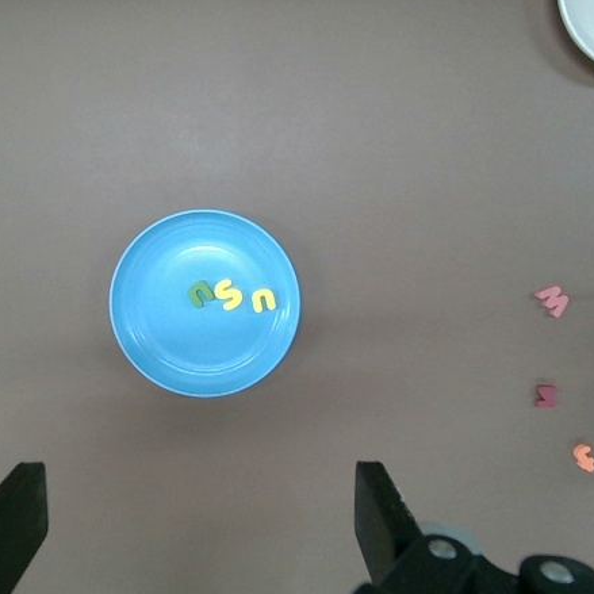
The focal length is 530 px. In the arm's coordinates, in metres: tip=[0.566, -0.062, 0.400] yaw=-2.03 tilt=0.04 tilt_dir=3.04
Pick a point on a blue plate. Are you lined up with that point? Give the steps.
Blue plate: pixel (206, 292)
Spot straight below the gripper: (220, 286)
Offset right in the image ≈ -0.016 m
Offset up in the image ≈ -0.007 m
Image right, in the arm's axes = (cos(yaw), sin(yaw)) = (cos(-2.03), sin(-2.03)) = (-0.443, -0.896)
Image up, in the arm's axes = (-sin(yaw), cos(yaw)) = (0.896, -0.443)
Move = offset right × image right + offset up × image up = -0.016 × (-0.443, -0.896) + (-0.007) × (0.896, -0.443) = (0.001, 0.017) m
New position = tip + move = (0.566, -0.062) + (0.001, 0.017) = (0.567, -0.045) m
Length of the move = √(0.001² + 0.017²) = 0.017 m
Lined up (within 0.02 m)? 0.017 < 0.02, so yes
